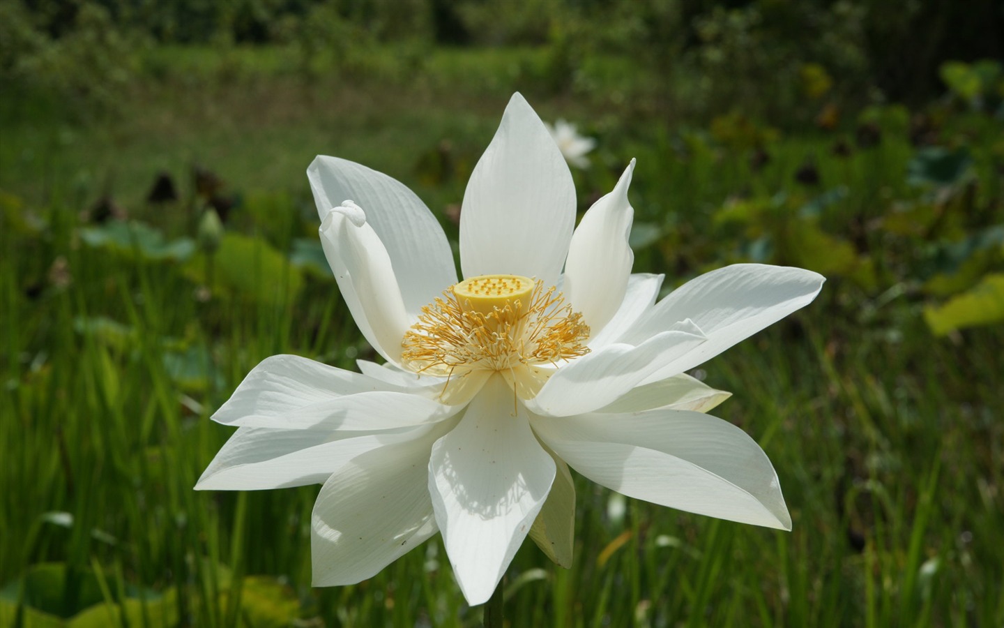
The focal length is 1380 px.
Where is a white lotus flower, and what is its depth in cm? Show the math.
Location: (502, 375)
Opposite edges: (216, 420), (818, 289)
Size in the image = sqrt((818 - 216)**2 + (420 - 289)**2) = 616 px
Actual size ~ 20.9 cm
Depth = focal length * actual size / size in the image = 1380 * 20.9 / 616 = 46.8 cm
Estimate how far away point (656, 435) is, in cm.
45.3
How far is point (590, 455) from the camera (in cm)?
44.6
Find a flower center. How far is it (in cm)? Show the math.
Location: (493, 329)
Opposite edges: (403, 340), (581, 319)
Size in the image = sqrt((581 - 403)**2 + (340 - 319)**2) = 179 px
Actual size ~ 6.6 cm
Depth = focal length * actual size / size in the image = 1380 * 6.6 / 179 = 50.9 cm
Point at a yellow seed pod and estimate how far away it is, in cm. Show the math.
Location: (494, 292)
Opposite edges: (455, 294), (532, 289)
Size in the image = sqrt((532 - 455)**2 + (294 - 289)**2) = 77 px
Actual size ~ 2.8 cm
Depth = focal length * actual size / size in the image = 1380 * 2.8 / 77 = 50.2 cm
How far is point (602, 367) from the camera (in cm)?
43.7
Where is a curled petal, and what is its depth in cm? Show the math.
Location: (672, 461)
Opposite edges: (533, 423), (780, 491)
Size in the image = sqrt((780 - 533)**2 + (491 - 423)**2) = 256 px
Actual size ~ 8.2 cm
Depth = focal length * actual size / size in the image = 1380 * 8.2 / 256 = 44.2 cm
